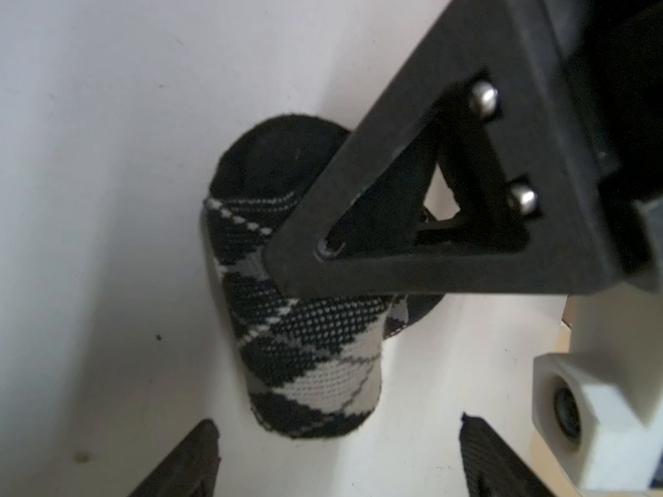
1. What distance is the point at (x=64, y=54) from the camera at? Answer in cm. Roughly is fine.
Around 8 centimetres
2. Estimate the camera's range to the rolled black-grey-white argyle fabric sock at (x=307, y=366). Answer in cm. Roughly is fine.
Around 9 centimetres
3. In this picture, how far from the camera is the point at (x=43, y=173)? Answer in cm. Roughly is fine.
Around 8 centimetres
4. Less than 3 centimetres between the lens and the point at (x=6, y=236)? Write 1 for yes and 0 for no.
0
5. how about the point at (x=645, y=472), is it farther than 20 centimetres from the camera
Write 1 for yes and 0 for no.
0
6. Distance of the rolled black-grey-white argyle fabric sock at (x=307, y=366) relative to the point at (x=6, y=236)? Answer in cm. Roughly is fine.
Around 8 centimetres
